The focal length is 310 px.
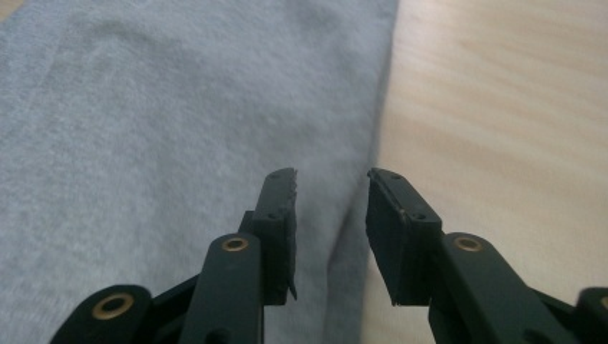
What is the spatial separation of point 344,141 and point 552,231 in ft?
0.31

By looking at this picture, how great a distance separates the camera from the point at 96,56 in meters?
0.17

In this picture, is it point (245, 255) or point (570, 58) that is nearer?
point (245, 255)

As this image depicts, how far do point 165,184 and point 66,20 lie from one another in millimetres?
137

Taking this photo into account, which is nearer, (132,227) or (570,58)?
(132,227)

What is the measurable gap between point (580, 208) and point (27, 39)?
0.30m

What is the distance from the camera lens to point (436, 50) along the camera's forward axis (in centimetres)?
17.6

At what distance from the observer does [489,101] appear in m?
0.16

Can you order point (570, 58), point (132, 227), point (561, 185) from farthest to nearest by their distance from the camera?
point (570, 58)
point (561, 185)
point (132, 227)

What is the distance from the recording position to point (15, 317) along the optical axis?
9.7 cm

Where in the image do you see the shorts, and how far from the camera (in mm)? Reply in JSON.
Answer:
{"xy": [158, 129], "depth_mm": 149}

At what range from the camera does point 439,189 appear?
13.9 cm

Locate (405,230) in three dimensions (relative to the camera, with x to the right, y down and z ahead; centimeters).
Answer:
(2.3, 1.3, 7.1)

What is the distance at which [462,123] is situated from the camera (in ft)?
0.50

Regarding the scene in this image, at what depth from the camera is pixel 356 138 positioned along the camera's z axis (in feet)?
0.48

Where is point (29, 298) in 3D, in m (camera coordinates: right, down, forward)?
(-0.088, 0.041, 0.100)

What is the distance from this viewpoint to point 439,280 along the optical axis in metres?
0.07

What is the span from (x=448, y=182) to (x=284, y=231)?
0.10 metres
